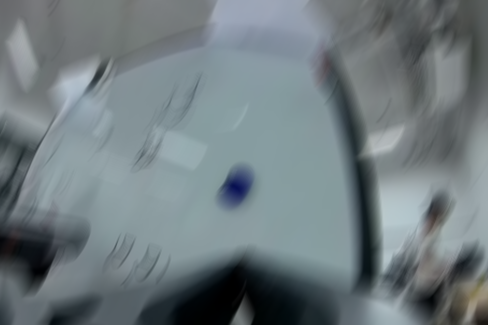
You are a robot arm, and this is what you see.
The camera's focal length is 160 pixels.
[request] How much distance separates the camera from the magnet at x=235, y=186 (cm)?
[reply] 16.3 cm
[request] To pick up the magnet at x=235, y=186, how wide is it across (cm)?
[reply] 2.9 cm
